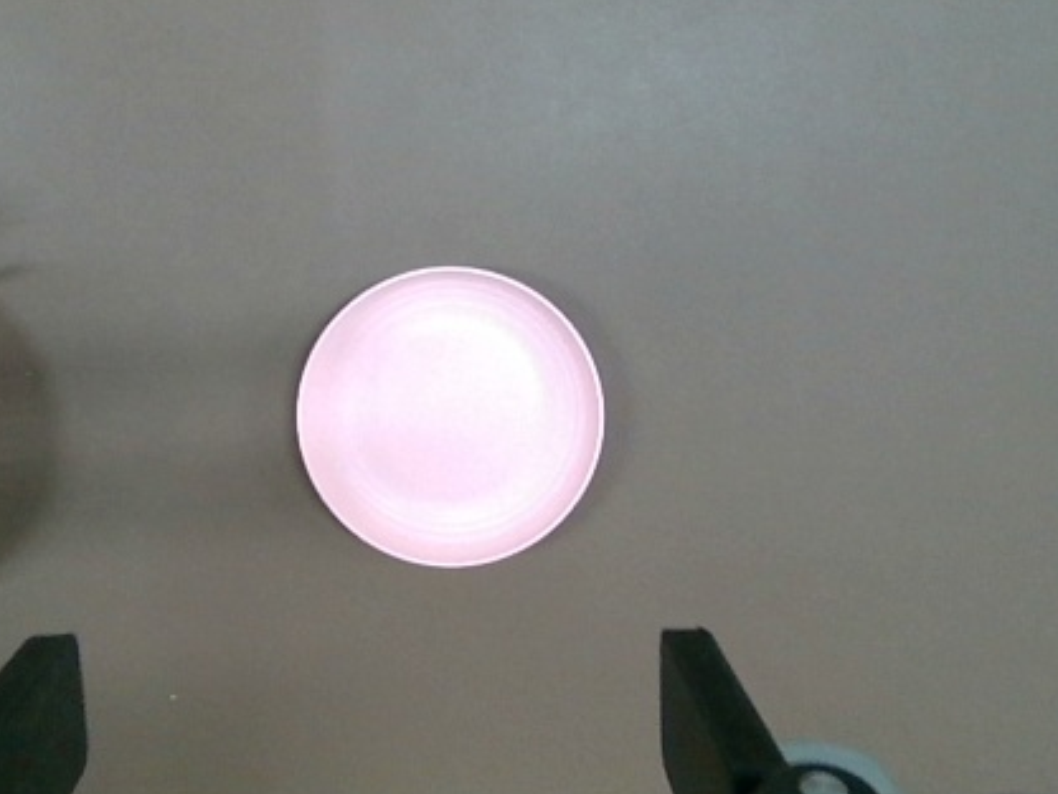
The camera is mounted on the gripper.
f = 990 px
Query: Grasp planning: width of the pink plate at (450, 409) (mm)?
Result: approximately 196 mm
